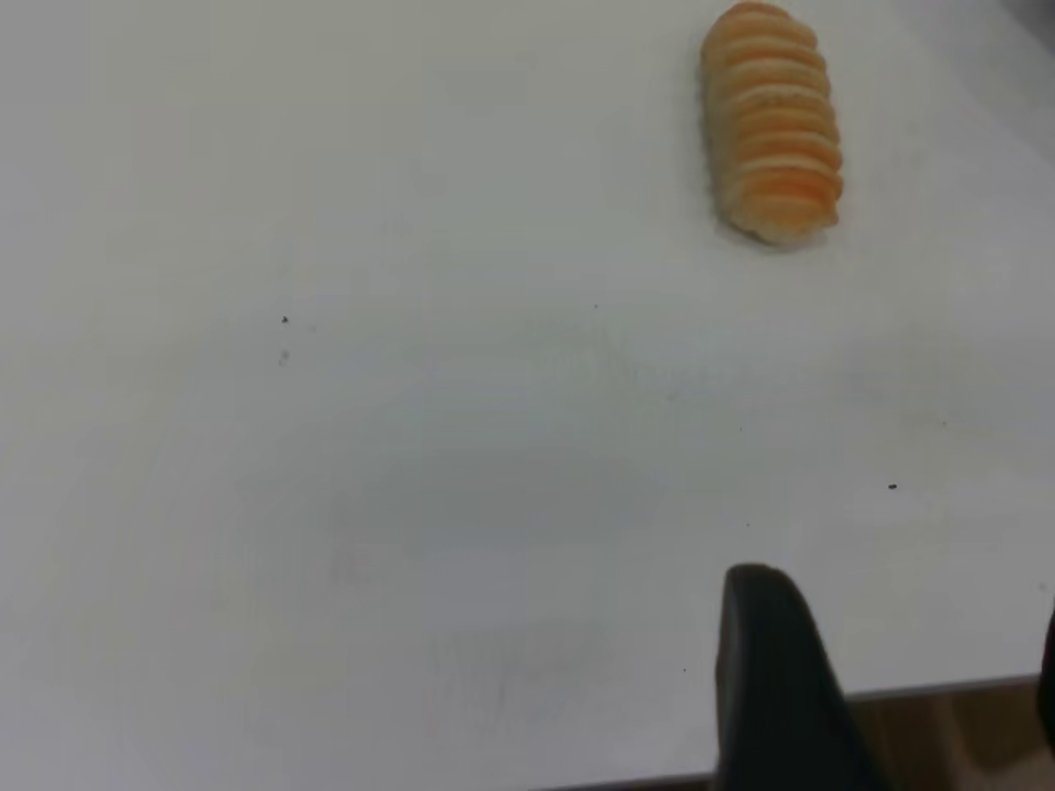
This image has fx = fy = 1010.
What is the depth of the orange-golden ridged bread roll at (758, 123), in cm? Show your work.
Actual span ≈ 6.3 cm
Endpoints: (707, 128), (833, 116)
Span in the image = √((833 - 707)² + (128 - 116)²) = 127 px
Depth = focal length · actual span / span in the image = 1010 · 6.3 / 127 = 50.1 cm
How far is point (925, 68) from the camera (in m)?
0.579
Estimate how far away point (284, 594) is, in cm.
43.5
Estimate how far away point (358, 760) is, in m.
0.405
